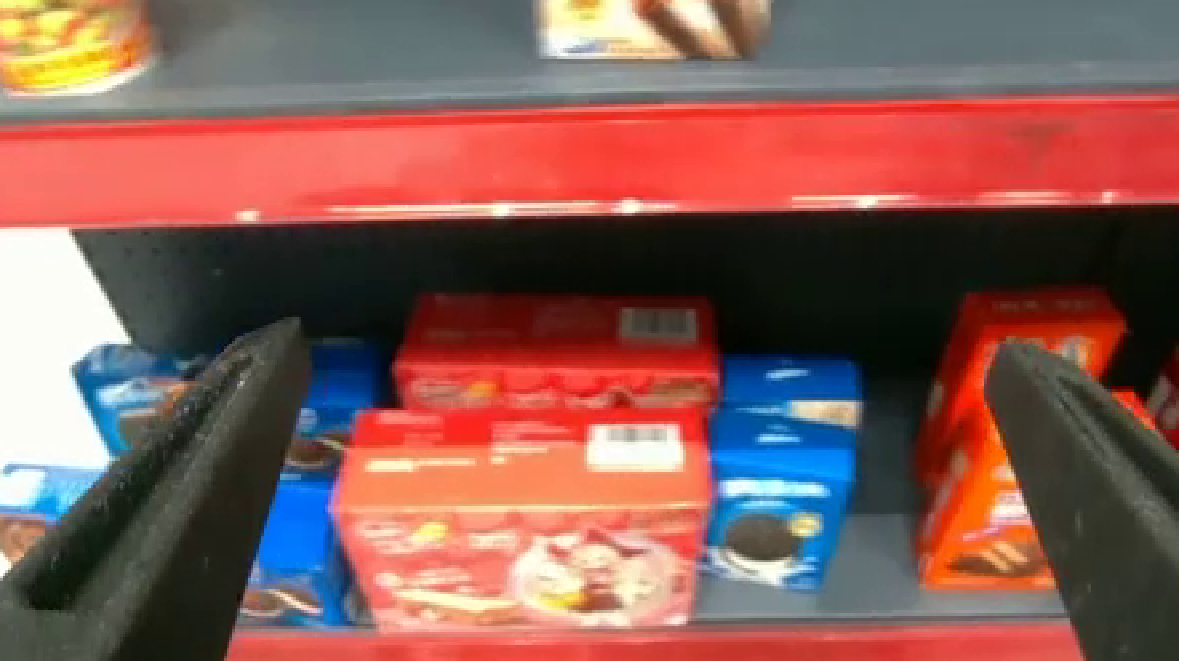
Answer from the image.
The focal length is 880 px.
- How long is the red box at pixel (521, 515) in actual size?
1. 8.8 inches
2. 18.6 inches
- 1
- How far is the red box at pixel (521, 515) away from the blue box at pixel (782, 459)?
1. 27.4 inches
2. 54.7 inches
3. 6.9 inches
4. 13.7 inches
- 3
